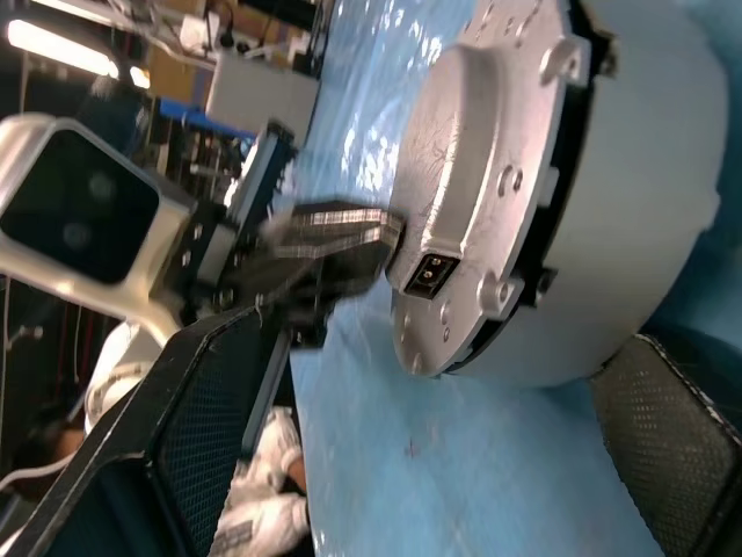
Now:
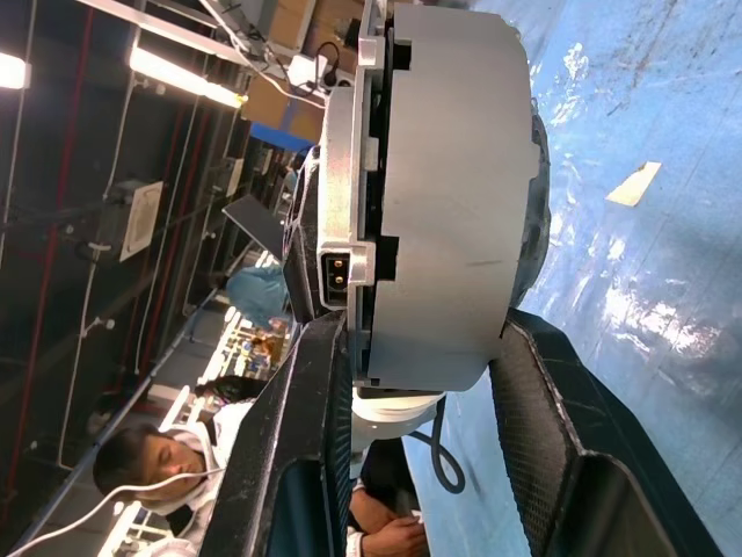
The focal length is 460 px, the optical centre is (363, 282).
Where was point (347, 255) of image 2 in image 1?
moved
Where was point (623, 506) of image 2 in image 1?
on the gripper
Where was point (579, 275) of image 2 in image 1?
hidden
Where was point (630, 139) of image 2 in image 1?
[445, 24]
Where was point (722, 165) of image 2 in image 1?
hidden
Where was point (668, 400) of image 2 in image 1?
hidden
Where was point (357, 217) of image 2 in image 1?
moved
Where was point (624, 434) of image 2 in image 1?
on the gripper
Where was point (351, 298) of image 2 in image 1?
moved
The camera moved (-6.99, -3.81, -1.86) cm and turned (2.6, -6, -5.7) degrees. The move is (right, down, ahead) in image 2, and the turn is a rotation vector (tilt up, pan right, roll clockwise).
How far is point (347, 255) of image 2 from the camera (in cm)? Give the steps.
Match in image 1: it moved, so can't triangulate
Estimated depth ≈ 8.2 cm
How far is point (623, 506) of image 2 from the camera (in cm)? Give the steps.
Match in image 1: it moves with the camera, so can't triangulate
Estimated depth ≈ 5.8 cm
